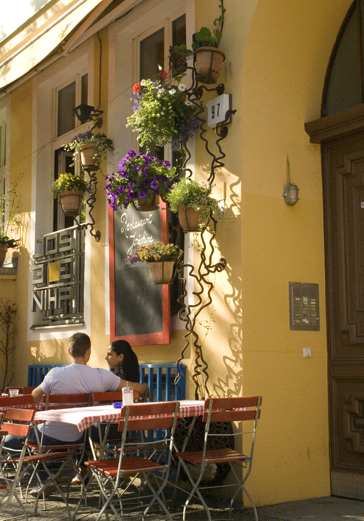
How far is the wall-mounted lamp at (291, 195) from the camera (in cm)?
585.9
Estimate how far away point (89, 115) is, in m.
8.070
